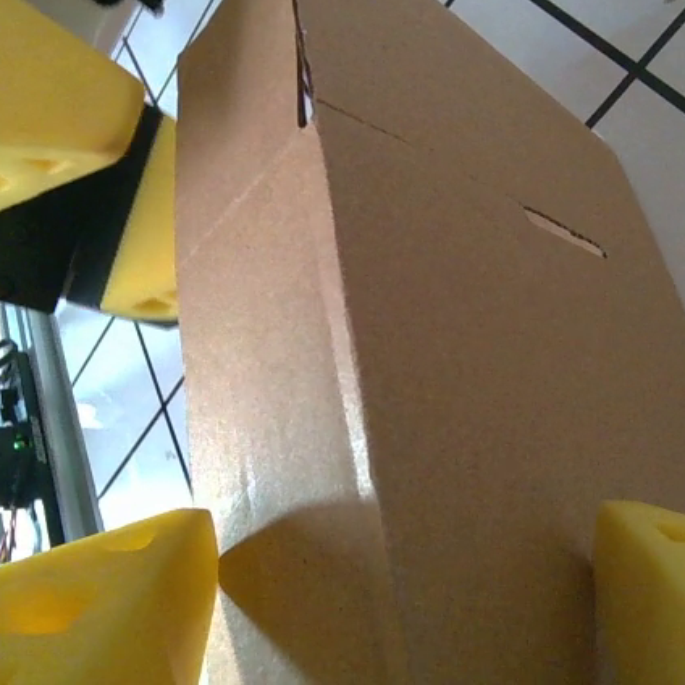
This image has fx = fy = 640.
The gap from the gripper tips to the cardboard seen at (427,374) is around 2.6 cm.
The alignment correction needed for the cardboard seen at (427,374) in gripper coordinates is 0.3 cm right and 2.5 cm up.
